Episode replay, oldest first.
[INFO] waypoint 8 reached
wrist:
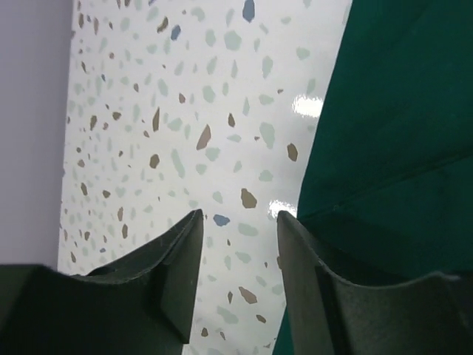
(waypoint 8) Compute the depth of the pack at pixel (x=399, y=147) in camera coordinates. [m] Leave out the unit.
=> 0.177
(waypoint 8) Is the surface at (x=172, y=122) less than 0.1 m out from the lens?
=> nope
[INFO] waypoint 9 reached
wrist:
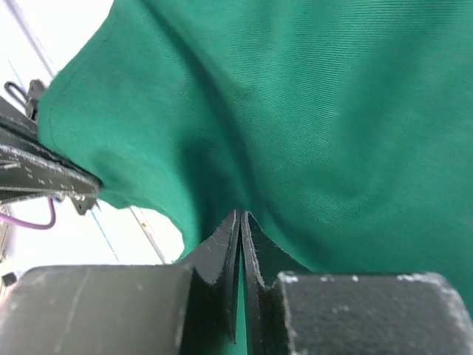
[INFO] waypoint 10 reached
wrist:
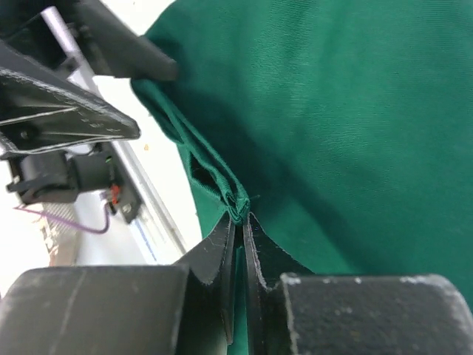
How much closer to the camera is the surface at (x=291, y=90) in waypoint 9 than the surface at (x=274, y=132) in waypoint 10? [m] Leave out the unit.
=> 0.043
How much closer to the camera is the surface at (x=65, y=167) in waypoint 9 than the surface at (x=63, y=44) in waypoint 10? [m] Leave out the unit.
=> 0.069
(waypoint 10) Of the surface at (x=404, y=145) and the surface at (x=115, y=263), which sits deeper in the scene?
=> surface at (x=115, y=263)
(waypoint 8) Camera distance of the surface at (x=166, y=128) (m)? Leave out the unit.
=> 0.308
